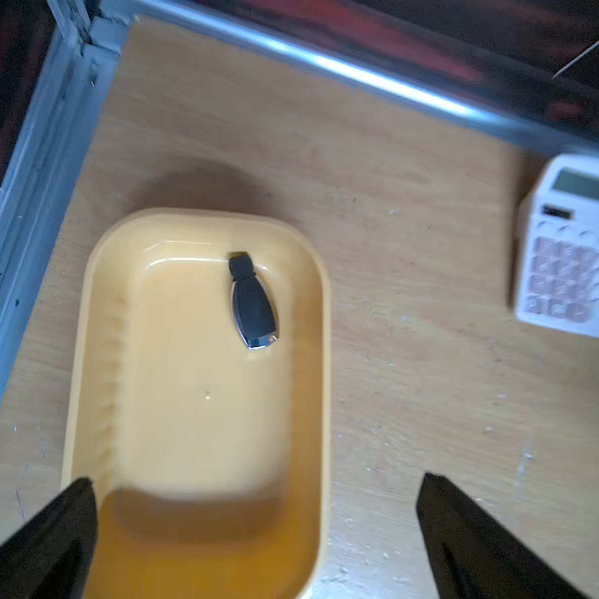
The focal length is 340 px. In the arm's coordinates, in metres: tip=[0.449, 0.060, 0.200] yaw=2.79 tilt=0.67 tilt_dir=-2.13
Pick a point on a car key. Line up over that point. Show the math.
Car key: at (250, 302)
Going straight down, the gripper lands at: (217, 412)
Error right in the picture ≈ 0.026 m
Error up in the picture ≈ 0.084 m
Picture right, in the arm's axes = (cos(yaw), sin(yaw)) = (cos(2.79), sin(2.79)) = (-0.939, 0.344)
Picture up, in the arm's axes = (-sin(yaw), cos(yaw)) = (-0.344, -0.939)
Move = error right × picture right + error up × picture up = 0.026 × (-0.939, 0.344) + 0.084 × (-0.344, -0.939) = (-0.053, -0.070) m
Goal = tip + move = (0.449, 0.060) + (-0.053, -0.070) = (0.396, -0.010) m
Distance to move = √((-0.053)² + (-0.070)²) = 0.088 m
Lined up before moving (within 0.02 m)? 0.088 ≥ 0.02, so no
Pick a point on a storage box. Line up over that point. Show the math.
Storage box: at (202, 436)
Going straight down, the gripper lands at: (217, 412)
Error right in the picture ≈ -0.011 m
Error up in the picture ≈ -0.018 m
Picture right, in the arm's axes = (cos(yaw), sin(yaw)) = (cos(2.79), sin(2.79)) = (-0.939, 0.344)
Picture up, in the arm's axes = (-sin(yaw), cos(yaw)) = (-0.344, -0.939)
Move = error right × picture right + error up × picture up = -0.011 × (-0.939, 0.344) + (-0.018) × (-0.344, -0.939) = (0.017, 0.013) m
Goal = tip + move = (0.449, 0.060) + (0.017, 0.013) = (0.466, 0.073) m
Distance to move = √(0.017² + 0.013²) = 0.021 m
Lined up before moving (within 0.02 m)? 0.021 ≥ 0.02, so no
